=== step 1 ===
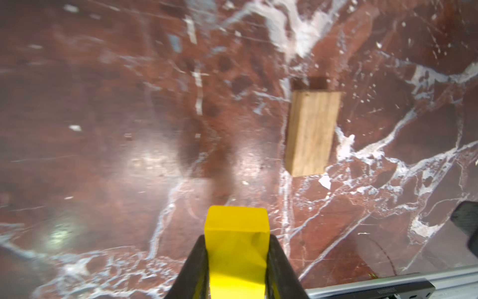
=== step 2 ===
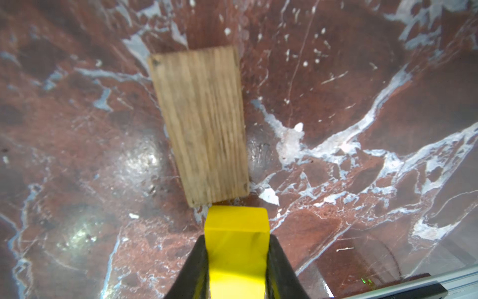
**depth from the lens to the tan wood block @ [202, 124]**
65 mm

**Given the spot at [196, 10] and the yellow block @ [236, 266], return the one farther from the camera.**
the yellow block @ [236, 266]

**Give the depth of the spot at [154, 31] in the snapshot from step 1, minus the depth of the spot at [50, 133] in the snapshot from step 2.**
25 mm

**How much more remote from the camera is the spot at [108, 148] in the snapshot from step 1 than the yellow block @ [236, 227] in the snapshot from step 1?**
33 mm

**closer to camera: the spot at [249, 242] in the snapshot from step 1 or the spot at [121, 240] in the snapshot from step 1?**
the spot at [249, 242] in the snapshot from step 1

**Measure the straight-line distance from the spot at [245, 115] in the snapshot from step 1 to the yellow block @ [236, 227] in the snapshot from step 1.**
72 mm

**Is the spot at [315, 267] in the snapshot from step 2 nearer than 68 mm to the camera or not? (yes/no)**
no

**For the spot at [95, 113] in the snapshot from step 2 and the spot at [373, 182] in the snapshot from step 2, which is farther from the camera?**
the spot at [373, 182] in the snapshot from step 2

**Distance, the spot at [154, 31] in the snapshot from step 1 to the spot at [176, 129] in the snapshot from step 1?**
53 mm

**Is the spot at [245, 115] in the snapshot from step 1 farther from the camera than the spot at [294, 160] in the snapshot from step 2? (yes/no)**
yes

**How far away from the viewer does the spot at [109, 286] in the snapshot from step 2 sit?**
109 mm

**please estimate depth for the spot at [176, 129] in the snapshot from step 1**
114 mm

